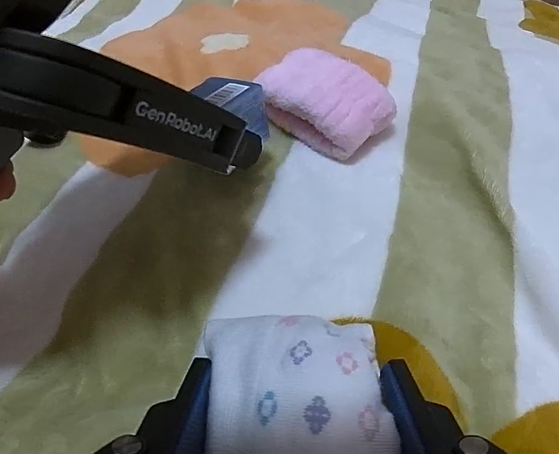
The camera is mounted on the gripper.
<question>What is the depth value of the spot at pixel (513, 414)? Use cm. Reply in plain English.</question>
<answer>Roughly 12.5 cm from the viewpoint.</answer>
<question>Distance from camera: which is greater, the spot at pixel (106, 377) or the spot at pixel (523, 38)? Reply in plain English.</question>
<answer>The spot at pixel (523, 38), I'd say.</answer>
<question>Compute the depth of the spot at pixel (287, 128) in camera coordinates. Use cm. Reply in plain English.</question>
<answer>Depth: 24.0 cm.</answer>
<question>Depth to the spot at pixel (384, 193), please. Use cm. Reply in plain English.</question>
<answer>The depth is 21.2 cm.</answer>
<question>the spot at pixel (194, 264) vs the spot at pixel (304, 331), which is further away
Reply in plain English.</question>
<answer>My answer is the spot at pixel (194, 264).</answer>
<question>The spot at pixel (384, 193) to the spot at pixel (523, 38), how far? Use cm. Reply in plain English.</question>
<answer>29.1 cm</answer>
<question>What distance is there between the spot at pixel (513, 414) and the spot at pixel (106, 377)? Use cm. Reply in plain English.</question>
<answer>My estimate is 16.8 cm.</answer>
